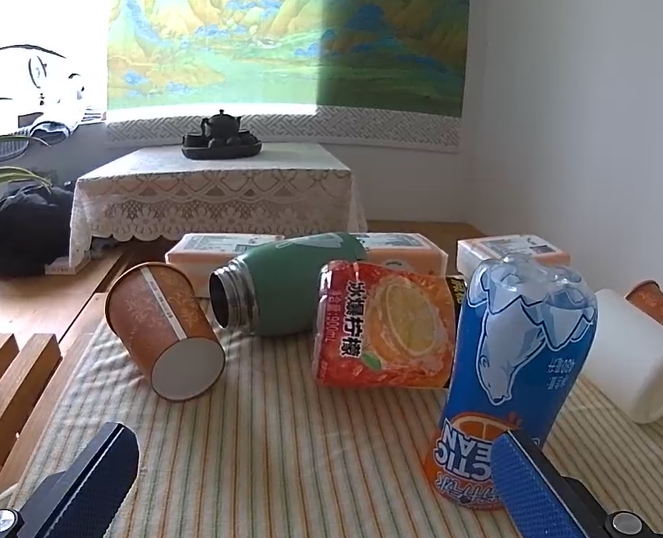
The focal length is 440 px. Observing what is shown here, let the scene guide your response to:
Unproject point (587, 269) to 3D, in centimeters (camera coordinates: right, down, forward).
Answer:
(80.0, -1.0, 120.7)

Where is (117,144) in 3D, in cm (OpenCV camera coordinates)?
(-87.4, -52.7, 160.9)

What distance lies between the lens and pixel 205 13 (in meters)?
1.488

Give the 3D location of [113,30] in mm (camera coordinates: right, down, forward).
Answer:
(-875, -996, 1444)

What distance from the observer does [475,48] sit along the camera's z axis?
1.695 metres

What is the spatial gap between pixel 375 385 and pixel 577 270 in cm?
124.8

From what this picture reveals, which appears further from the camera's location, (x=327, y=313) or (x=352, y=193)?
(x=352, y=193)

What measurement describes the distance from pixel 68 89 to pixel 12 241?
83.8cm

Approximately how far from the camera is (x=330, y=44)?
1.620m

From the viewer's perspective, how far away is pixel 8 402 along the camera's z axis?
0.276 meters

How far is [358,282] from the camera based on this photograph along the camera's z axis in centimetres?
27.4

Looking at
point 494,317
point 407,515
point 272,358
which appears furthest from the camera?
point 272,358

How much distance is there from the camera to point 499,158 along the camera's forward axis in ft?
5.573

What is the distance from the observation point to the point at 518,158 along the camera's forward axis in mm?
1563

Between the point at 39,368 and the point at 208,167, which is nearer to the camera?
the point at 39,368

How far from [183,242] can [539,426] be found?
0.373 meters

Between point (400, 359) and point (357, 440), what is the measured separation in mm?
57

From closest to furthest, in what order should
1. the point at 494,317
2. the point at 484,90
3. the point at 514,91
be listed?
the point at 494,317 → the point at 514,91 → the point at 484,90

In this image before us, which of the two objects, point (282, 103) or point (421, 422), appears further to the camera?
point (282, 103)

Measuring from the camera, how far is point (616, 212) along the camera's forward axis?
1.069 m

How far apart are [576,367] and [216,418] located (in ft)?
0.696

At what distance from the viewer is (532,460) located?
0.085 meters

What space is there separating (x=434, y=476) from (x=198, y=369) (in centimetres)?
16.2
